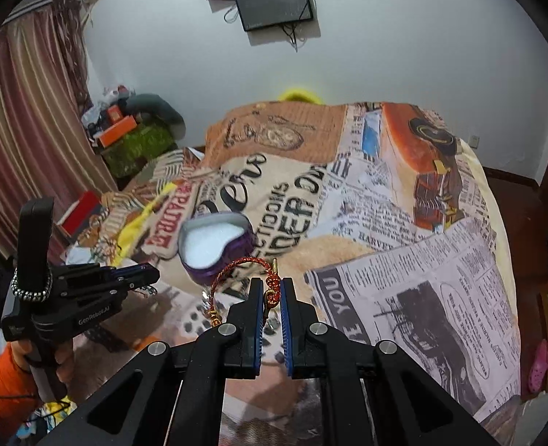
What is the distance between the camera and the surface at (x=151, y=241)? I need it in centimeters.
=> around 30.9 centimeters
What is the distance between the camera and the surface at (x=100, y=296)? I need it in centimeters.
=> around 13.8 centimeters
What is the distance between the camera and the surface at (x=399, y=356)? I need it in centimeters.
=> around 5.8 centimeters
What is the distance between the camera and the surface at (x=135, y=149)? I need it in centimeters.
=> around 130.6 centimeters
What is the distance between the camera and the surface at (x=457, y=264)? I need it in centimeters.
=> around 21.9 centimeters
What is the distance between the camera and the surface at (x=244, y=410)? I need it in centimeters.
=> around 11.8 centimeters
